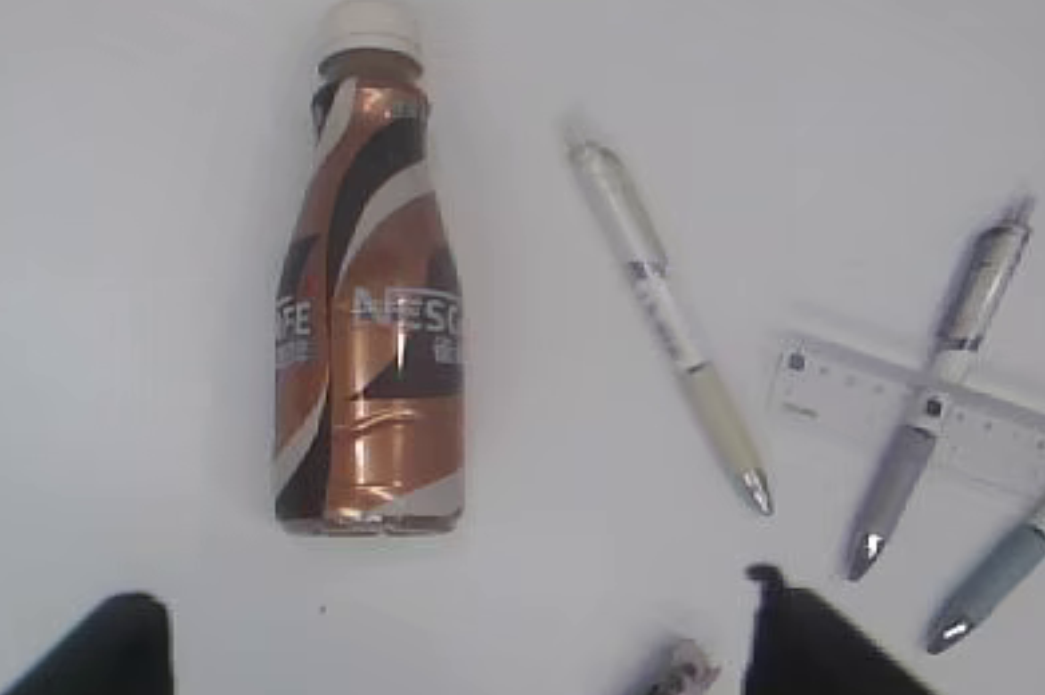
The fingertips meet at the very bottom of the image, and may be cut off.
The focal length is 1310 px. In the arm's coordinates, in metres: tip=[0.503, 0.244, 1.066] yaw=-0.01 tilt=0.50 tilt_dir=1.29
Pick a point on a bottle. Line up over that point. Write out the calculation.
Bottle: at (367, 300)
Spot straight below the gripper: (310, 547)
Offset right in the picture ~ 0.012 m
Offset up in the picture ~ 0.072 m
Picture right, in the arm's axes = (cos(yaw), sin(yaw)) = (cos(-0.01), sin(-0.01)) = (1.000, -0.010)
Picture up, in the arm's axes = (-sin(yaw), cos(yaw)) = (0.010, 1.000)
Move = offset right * picture right + offset up * picture up = 0.012 * (1.000, -0.010) + 0.072 * (0.010, 1.000) = (0.013, 0.072) m
Target = tip + move = (0.503, 0.244) + (0.013, 0.072) = (0.516, 0.316) m
Length of the move = sqrt(0.013**2 + 0.072**2) = 0.073 m
Lined up already (within 0.02 m)? 0.073 >= 0.02, so no
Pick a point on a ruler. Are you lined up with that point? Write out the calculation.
Ruler: at (848, 394)
Spot straight below the gripper: (310, 547)
Offset right in the picture ~ 0.182 m
Offset up in the picture ~ 0.053 m
Picture right, in the arm's axes = (cos(yaw), sin(yaw)) = (cos(-0.01), sin(-0.01)) = (1.000, -0.010)
Picture up, in the arm's axes = (-sin(yaw), cos(yaw)) = (0.010, 1.000)
Move = offset right * picture right + offset up * picture up = 0.182 * (1.000, -0.010) + 0.053 * (0.010, 1.000) = (0.183, 0.051) m
Target = tip + move = (0.503, 0.244) + (0.183, 0.051) = (0.686, 0.295) m
Length of the move = sqrt(0.183**2 + 0.051**2) = 0.190 m
Lined up (within 0.02 m)? 0.190 >= 0.02, so no
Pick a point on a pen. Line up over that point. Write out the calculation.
Pen: at (605, 180)
Spot straight below the gripper: (310, 547)
Offset right in the picture ~ 0.095 m
Offset up in the picture ~ 0.122 m
Picture right, in the arm's axes = (cos(yaw), sin(yaw)) = (cos(-0.01), sin(-0.01)) = (1.000, -0.010)
Picture up, in the arm's axes = (-sin(yaw), cos(yaw)) = (0.010, 1.000)
Move = offset right * picture right + offset up * picture up = 0.095 * (1.000, -0.010) + 0.122 * (0.010, 1.000) = (0.096, 0.121) m
Target = tip + move = (0.503, 0.244) + (0.096, 0.121) = (0.599, 0.365) m
Length of the move = sqrt(0.096**2 + 0.121**2) = 0.154 m
Lined up already (within 0.02 m)? 0.154 >= 0.02, so no
